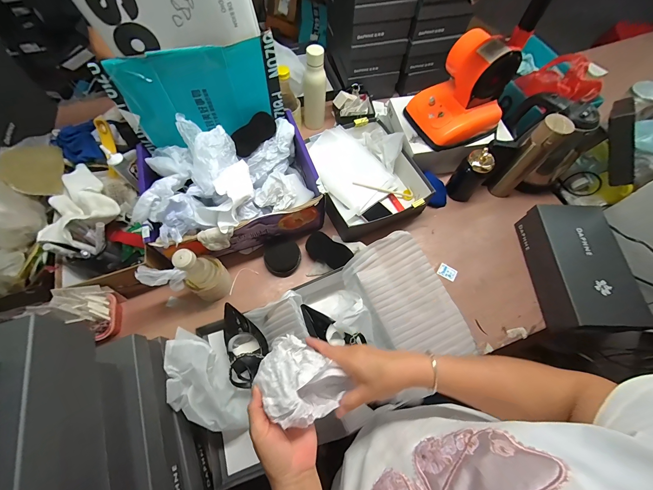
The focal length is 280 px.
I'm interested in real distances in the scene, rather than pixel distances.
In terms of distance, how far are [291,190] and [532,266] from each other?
0.633m

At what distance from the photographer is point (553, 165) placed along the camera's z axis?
0.800 m

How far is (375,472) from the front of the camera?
32.5 centimetres

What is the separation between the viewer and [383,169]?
2.580ft

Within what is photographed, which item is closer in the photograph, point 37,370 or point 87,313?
point 37,370

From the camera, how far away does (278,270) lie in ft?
2.290

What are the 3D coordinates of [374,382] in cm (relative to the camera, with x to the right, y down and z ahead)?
(6.4, 18.4, 37.4)

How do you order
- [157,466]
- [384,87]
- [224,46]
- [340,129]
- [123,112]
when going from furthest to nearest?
[384,87] > [340,129] > [123,112] > [224,46] > [157,466]

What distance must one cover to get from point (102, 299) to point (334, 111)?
32.52 inches

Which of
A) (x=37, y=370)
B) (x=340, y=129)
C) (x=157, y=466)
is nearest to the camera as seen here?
(x=37, y=370)

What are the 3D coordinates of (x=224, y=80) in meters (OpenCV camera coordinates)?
(-0.226, -0.362, 0.616)

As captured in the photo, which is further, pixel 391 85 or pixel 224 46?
pixel 391 85

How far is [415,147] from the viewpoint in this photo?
75.8 cm

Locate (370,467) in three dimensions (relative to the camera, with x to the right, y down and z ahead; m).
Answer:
(0.053, 0.271, 0.340)

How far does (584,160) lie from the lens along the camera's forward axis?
824 millimetres

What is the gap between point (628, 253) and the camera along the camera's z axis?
0.680 metres

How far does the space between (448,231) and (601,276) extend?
32.8 cm

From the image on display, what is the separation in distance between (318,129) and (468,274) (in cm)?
63.3

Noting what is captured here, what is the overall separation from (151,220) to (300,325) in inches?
15.55

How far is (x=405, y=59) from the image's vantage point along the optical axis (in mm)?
874

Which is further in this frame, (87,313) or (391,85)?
(391,85)

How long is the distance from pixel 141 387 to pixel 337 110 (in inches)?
34.24

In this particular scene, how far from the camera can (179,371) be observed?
0.486m
